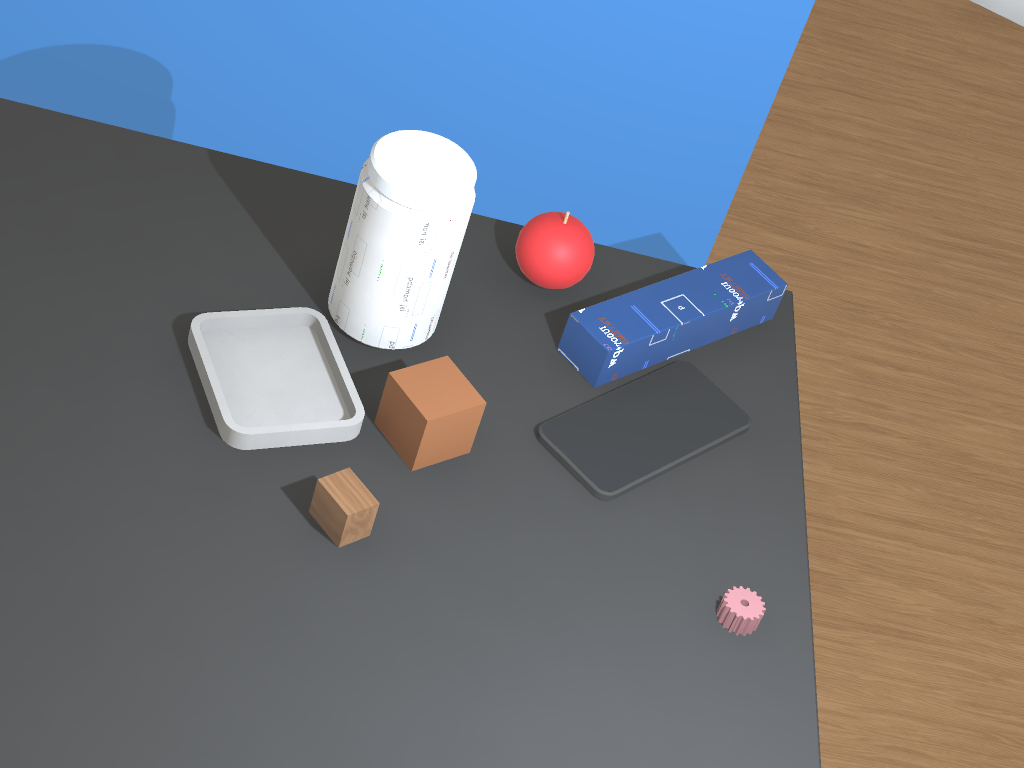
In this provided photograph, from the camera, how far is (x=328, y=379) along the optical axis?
1411 millimetres

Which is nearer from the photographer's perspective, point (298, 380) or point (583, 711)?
point (583, 711)

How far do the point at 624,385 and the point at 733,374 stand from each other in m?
0.100

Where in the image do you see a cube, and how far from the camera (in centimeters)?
(429,412), 134.6 centimeters

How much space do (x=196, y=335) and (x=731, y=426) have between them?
391 mm

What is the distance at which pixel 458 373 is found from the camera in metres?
1.381

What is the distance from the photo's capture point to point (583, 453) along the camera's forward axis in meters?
1.415

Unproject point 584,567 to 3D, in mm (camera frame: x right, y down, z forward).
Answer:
(48, 122, 1348)

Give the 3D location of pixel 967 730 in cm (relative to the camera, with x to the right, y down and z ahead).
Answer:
(58.2, 44.3, 259.0)

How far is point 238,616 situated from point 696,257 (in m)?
0.911

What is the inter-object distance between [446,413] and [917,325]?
1.962 metres

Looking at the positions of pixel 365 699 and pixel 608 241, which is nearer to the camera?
pixel 365 699

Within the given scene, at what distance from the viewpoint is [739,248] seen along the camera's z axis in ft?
10.542

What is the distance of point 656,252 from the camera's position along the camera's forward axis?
2038mm

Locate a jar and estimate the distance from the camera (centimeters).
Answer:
[402,239], 137.7 centimeters

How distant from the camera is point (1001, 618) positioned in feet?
9.037

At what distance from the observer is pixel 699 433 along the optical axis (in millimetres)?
1461

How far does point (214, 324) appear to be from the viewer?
1.414 metres

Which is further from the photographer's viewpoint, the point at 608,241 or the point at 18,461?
the point at 608,241
